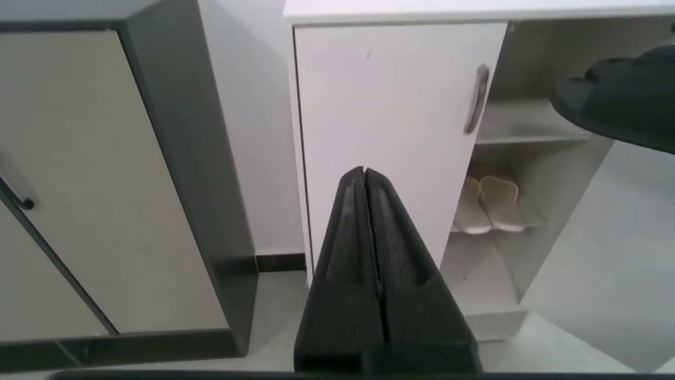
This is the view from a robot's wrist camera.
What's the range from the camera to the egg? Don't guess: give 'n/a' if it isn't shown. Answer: n/a
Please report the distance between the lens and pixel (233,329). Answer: about 0.807 meters
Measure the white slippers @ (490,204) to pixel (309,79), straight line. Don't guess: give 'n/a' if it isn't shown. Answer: about 0.516 meters
